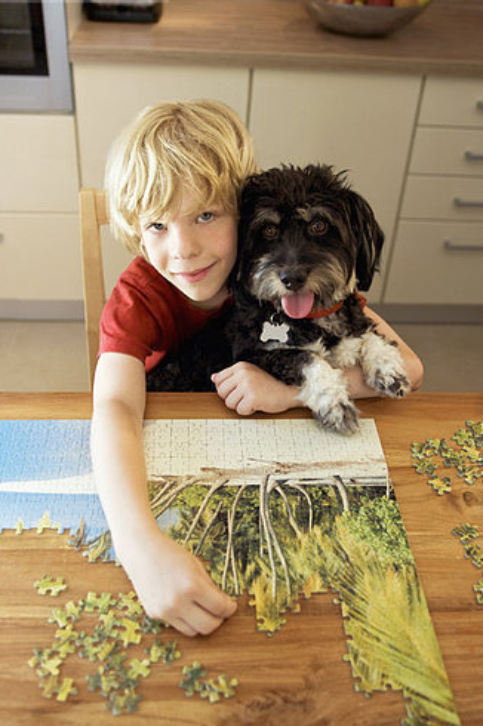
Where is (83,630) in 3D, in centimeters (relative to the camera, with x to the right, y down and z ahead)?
(-19, 33, 87)

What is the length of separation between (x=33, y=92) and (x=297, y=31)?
1.02 metres

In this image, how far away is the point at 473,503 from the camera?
1.08 meters

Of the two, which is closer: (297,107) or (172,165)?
(172,165)

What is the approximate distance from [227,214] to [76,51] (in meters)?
1.52

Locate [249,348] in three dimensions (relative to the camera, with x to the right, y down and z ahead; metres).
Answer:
(0.02, -0.03, 1.31)

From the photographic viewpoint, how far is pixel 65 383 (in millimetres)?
2790

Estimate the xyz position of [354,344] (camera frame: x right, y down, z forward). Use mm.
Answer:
(219, -36, 1345)

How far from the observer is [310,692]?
83 cm

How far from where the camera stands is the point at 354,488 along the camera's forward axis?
1074 millimetres

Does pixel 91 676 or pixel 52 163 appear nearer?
pixel 91 676

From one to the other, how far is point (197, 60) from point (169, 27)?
0.97ft

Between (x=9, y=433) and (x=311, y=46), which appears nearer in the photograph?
(x=9, y=433)

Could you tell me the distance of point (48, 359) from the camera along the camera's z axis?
290 cm

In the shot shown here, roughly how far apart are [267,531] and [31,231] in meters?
2.13

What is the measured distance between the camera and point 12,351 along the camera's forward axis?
2.93 meters

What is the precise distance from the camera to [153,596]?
897 mm

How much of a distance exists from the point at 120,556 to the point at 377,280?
2266 mm

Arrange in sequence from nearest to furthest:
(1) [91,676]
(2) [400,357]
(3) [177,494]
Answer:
(1) [91,676], (3) [177,494], (2) [400,357]

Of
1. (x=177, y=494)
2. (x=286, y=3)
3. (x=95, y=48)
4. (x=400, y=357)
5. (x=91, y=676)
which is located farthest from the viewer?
(x=286, y=3)

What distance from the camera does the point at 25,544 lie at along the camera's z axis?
0.97 m

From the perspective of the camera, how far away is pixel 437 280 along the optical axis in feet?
9.90

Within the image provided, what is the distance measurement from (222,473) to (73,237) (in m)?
1.96
